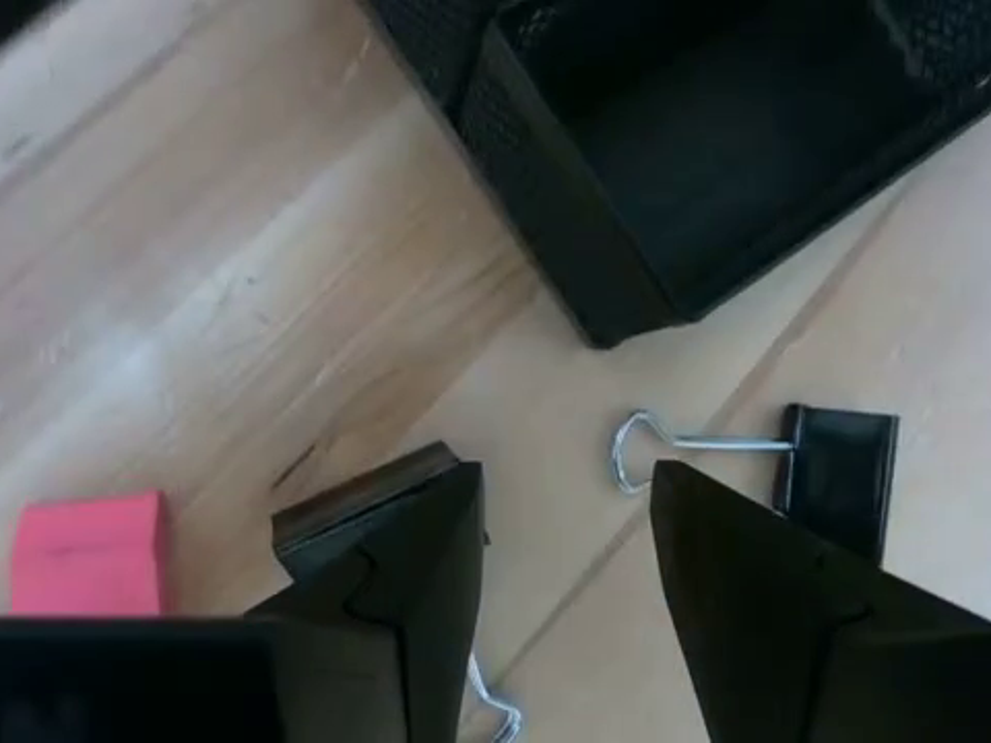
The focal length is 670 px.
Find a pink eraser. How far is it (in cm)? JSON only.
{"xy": [87, 547], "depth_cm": 10.7}
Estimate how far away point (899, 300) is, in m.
0.148
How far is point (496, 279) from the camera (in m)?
0.128
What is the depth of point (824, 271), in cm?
14.4
